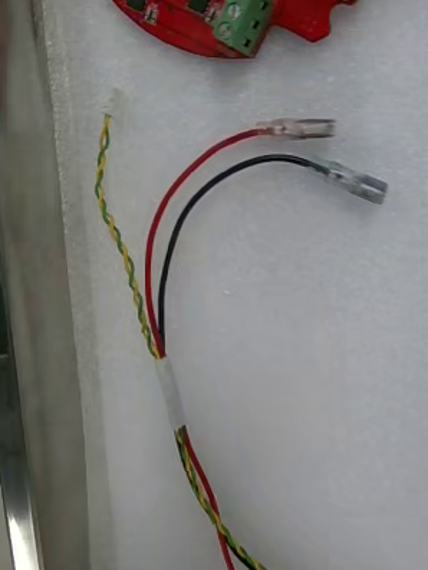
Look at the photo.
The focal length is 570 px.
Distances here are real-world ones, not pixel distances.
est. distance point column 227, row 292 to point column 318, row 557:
9.1 centimetres
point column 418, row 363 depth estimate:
16.6 centimetres
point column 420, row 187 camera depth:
16.1 centimetres
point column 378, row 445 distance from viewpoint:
17.1 centimetres
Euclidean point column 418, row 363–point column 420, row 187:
5.0 centimetres
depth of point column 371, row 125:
16.2 centimetres
